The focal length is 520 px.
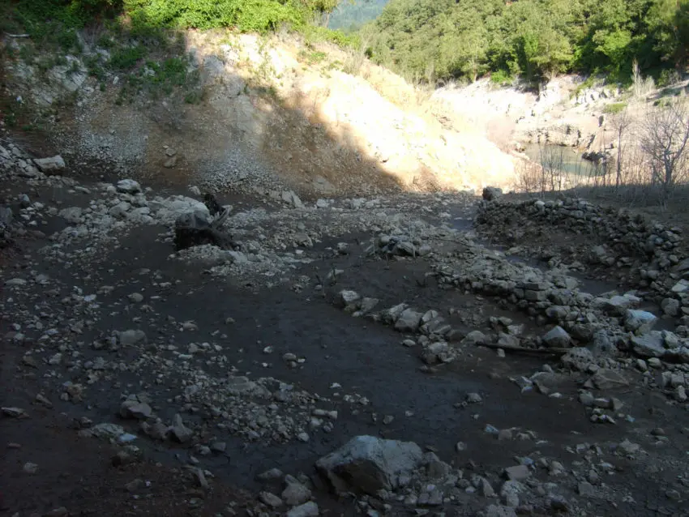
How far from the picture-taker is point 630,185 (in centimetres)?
1104

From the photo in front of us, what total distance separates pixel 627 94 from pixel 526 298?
33222 millimetres

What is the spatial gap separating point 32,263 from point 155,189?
16.1 feet

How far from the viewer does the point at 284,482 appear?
351cm

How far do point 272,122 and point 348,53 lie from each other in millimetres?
5099

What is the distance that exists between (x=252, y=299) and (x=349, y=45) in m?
14.3

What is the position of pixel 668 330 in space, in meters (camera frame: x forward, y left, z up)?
(6.29, -3.88, -0.86)

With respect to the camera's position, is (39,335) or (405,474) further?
(39,335)

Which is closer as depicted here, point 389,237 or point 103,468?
point 103,468

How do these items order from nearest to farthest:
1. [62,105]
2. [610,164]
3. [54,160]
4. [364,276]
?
[364,276] → [54,160] → [62,105] → [610,164]

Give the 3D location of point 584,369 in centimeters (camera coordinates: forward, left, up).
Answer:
(521, -238, -111)

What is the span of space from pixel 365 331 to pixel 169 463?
125 inches

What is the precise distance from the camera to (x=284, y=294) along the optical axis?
287 inches

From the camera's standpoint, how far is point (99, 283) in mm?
6996

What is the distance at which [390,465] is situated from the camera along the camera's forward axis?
11.7 ft

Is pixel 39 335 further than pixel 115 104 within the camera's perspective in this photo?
No

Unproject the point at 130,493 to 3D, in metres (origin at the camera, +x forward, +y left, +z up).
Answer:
(3.12, 1.27, -1.40)

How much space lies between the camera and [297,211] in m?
11.7

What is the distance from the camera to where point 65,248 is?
26.1ft

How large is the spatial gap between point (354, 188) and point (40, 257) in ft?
28.8

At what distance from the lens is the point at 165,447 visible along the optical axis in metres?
3.78

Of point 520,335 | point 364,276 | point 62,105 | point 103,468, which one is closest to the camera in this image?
point 103,468

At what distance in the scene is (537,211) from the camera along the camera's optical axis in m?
10.5
